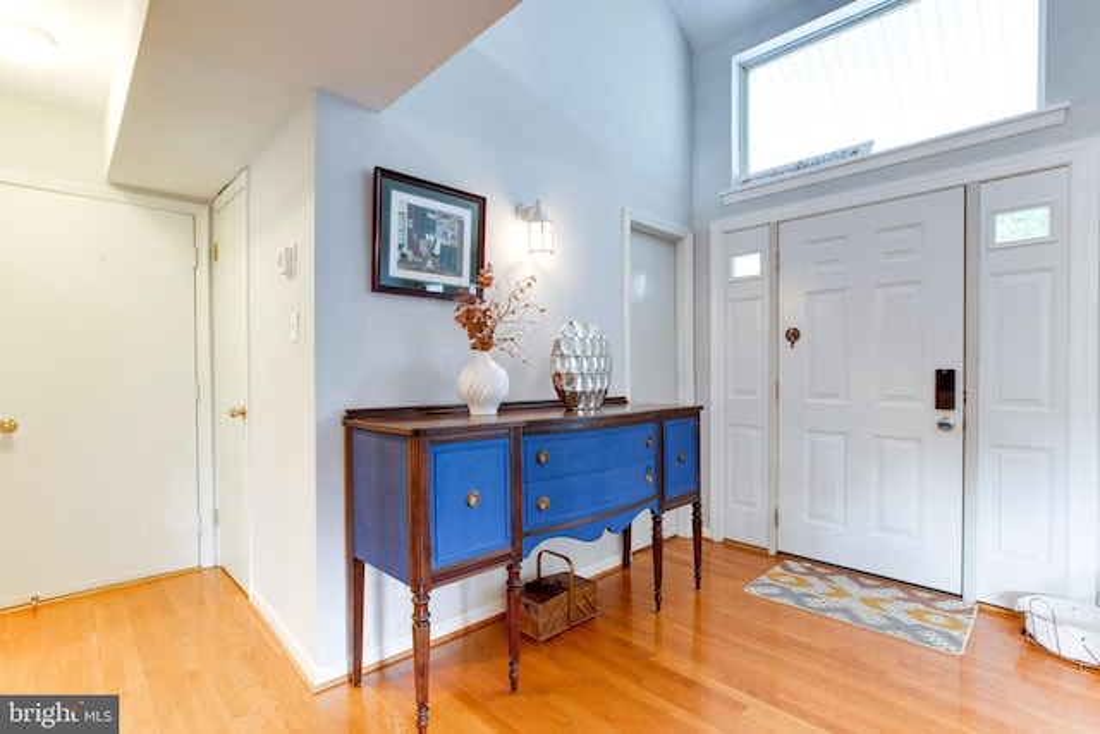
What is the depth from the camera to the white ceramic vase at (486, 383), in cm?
205.5
